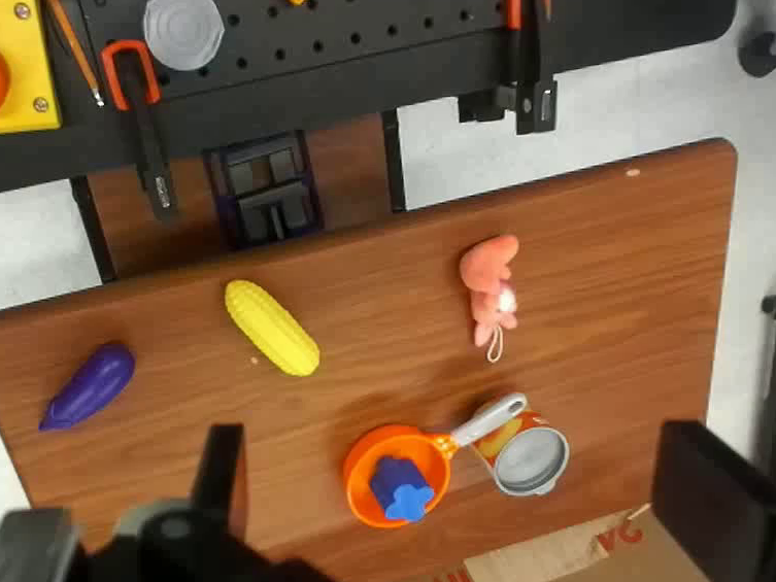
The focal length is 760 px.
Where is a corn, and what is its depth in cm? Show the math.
Position in the image: (261, 315)
Endpoints: (227, 285), (313, 371)
Size in the image = √((313 − 227)² + (371 − 285)²) = 122 px
True size ≈ 8.5 cm
Distance = focal length × true size / size in the image = 760 × 8.5 / 122 = 53.0 cm
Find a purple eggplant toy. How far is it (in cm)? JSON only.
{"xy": [96, 385], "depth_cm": 52.9}
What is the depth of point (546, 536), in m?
0.72
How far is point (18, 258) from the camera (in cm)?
120.8
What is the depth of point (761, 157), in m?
1.44
